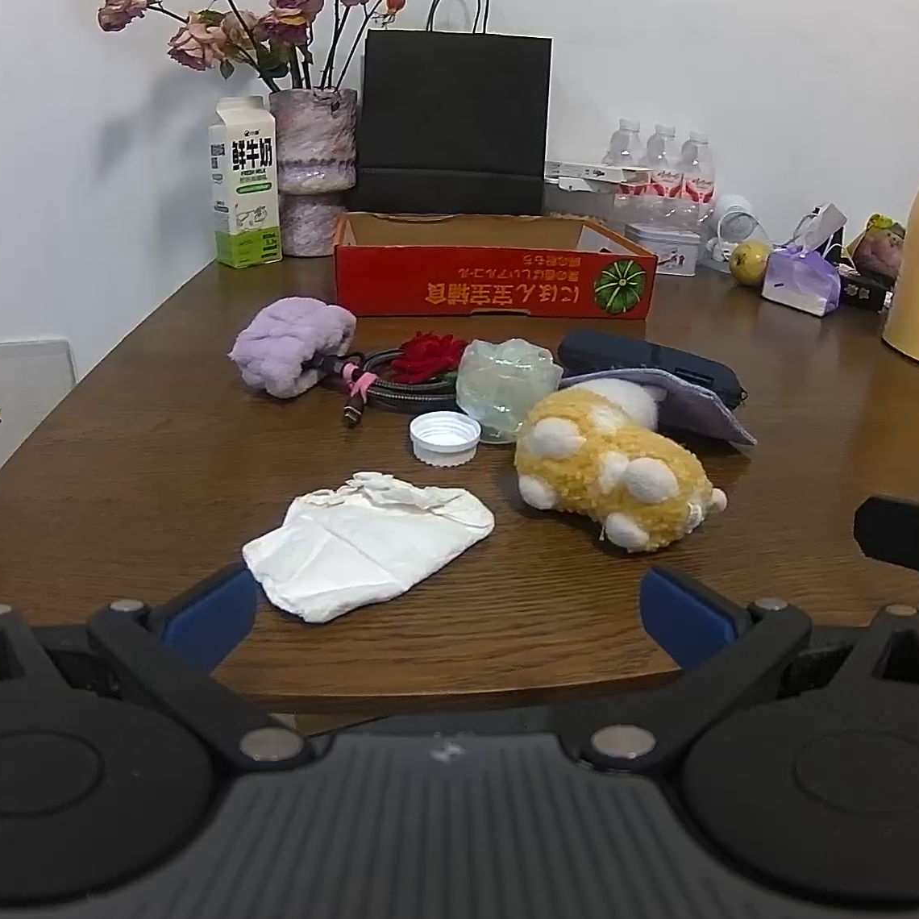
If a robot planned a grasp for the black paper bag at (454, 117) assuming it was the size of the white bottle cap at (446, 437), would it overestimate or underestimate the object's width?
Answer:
underestimate
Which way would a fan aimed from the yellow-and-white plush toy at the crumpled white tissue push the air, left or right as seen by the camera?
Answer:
left
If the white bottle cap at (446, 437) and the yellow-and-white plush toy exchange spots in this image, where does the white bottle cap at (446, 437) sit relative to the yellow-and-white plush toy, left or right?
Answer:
right
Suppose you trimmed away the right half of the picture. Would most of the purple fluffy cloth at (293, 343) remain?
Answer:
yes
